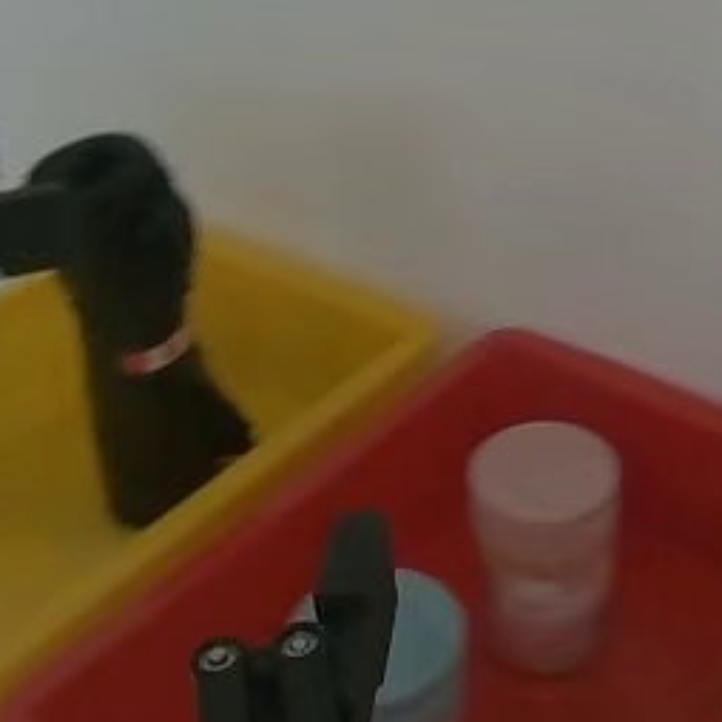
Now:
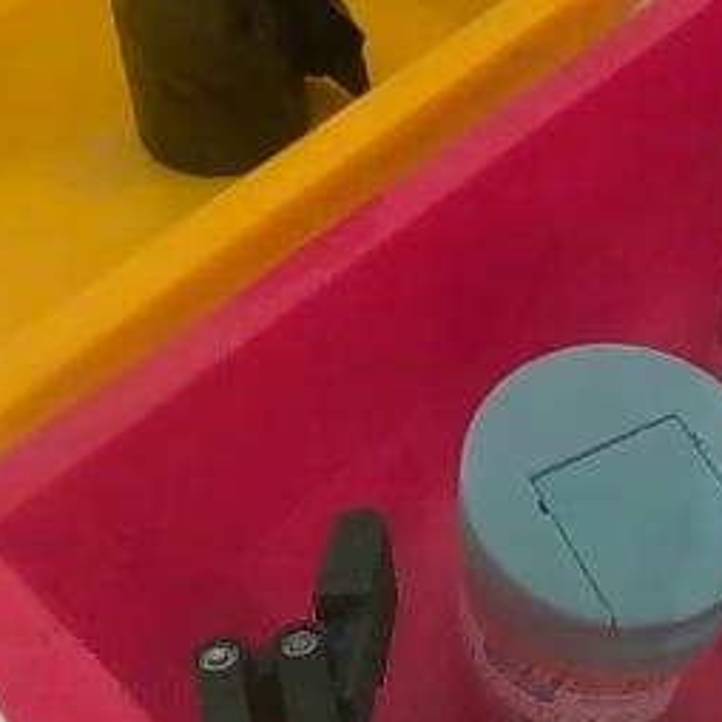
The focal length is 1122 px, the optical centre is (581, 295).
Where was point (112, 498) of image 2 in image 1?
[98, 698]
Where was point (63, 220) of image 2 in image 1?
[57, 569]
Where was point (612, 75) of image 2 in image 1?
[395, 426]
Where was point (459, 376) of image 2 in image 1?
hidden
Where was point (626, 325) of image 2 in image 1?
hidden
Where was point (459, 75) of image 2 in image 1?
[302, 437]
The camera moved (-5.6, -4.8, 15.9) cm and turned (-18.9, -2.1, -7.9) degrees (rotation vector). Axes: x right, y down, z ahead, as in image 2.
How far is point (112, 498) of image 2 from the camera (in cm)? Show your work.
Match in image 1: (98, 698)
Lens distortion: small
Without the rotation = (98, 698) rotated by (18.9, 2.1, 7.9) degrees = (146, 248)
Disparity in y = 248 - 498 = -250 px
Pixels from centre = 248 - 295 = -47 px
Depth = (focal length × move down - pixels from centre × move ahead) / disparity = (1122 × (-4.8) - (-47) × 15.9) / (-250) = (-5385.6 - (-747.3)) / (-250) = -4638.3 / (-250) = 18.6 cm
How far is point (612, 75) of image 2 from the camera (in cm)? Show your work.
Match in image 1: (395, 426)
Lens distortion: small
Without the rotation = (395, 426) rotated by (18.9, 2.1, 7.9) degrees = (444, 28)
Disparity in x = 444 - 612 = -168 px
Pixels from centre = 444 - 581 = -137 px
Depth = (focal length × move right - pixels from centre × move ahead) / disparity = (1122 × (-5.6) - (-137) × 15.9) / (-168) = (-6283.2 - (-2178.3)) / (-168) = -4104.9 / (-168) = 24.4 cm
